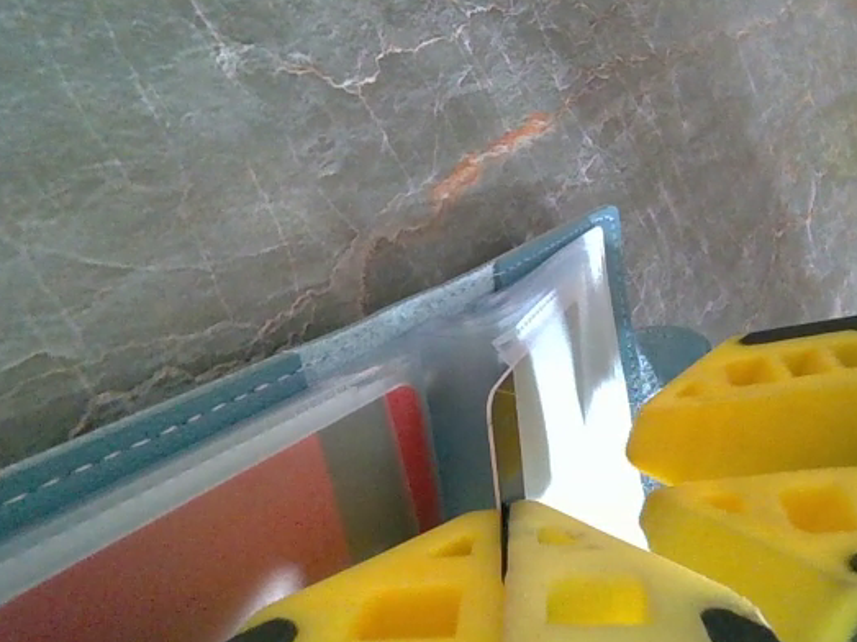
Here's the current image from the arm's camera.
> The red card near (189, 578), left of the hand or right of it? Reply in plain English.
Pretty sure it's left.
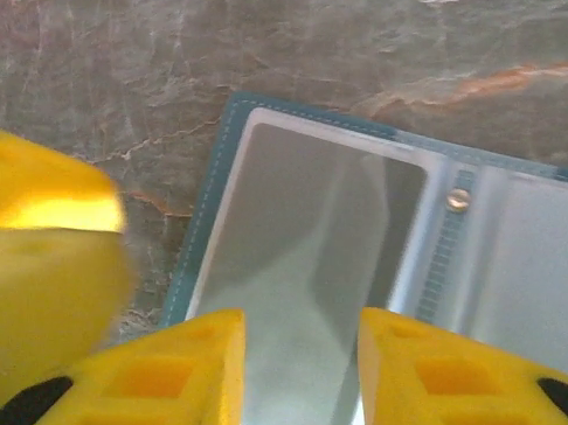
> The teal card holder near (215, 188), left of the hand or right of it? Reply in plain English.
Pretty sure it's left.
